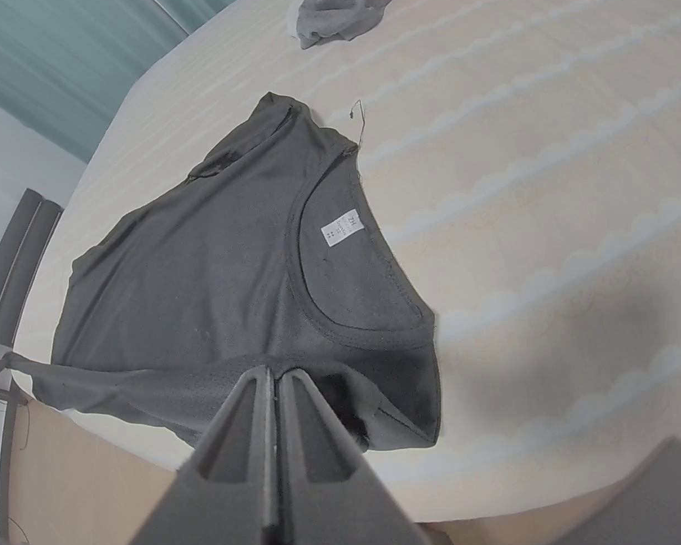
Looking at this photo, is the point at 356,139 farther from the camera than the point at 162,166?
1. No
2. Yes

1

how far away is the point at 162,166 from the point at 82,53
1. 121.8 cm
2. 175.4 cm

2

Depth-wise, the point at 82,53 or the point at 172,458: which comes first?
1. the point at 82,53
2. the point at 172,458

2

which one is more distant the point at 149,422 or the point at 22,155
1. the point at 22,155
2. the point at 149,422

1

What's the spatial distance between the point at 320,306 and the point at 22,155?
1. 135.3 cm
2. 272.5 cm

2

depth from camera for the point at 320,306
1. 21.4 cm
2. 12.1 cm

1

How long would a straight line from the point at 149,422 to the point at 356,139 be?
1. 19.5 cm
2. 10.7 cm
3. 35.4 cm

3

